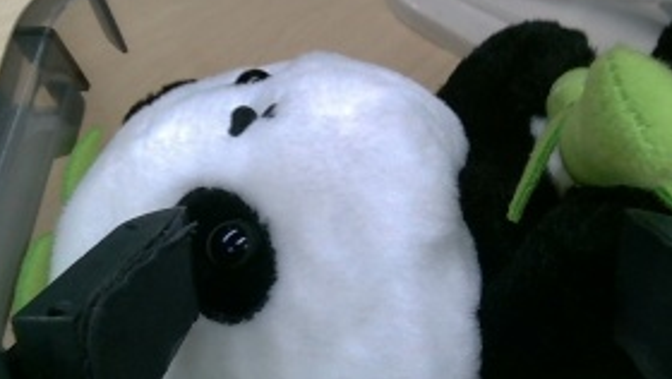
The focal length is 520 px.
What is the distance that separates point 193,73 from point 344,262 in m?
0.107

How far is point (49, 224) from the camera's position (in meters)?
0.124

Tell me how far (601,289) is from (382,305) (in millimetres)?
39

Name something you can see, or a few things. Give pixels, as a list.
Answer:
- green fabric sprig (630, 123)

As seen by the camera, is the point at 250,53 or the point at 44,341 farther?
the point at 250,53

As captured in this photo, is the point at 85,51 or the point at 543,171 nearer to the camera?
the point at 543,171

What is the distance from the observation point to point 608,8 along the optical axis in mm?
164

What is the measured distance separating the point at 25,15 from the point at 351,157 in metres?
0.094

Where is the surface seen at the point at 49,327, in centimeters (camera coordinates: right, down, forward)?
(-3.4, 1.6, 6.1)

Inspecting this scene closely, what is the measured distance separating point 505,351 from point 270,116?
0.214ft

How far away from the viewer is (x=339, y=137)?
11.5 centimetres

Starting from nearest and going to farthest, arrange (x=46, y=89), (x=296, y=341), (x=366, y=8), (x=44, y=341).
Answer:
(x=44, y=341), (x=296, y=341), (x=46, y=89), (x=366, y=8)

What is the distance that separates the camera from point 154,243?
0.081 meters

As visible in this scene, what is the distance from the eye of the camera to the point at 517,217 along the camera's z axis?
0.358 feet

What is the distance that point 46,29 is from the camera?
0.444 ft

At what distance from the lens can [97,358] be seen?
63mm

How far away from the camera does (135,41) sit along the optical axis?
163 millimetres

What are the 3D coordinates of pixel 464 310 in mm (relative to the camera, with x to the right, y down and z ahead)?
(26, 24, 102)
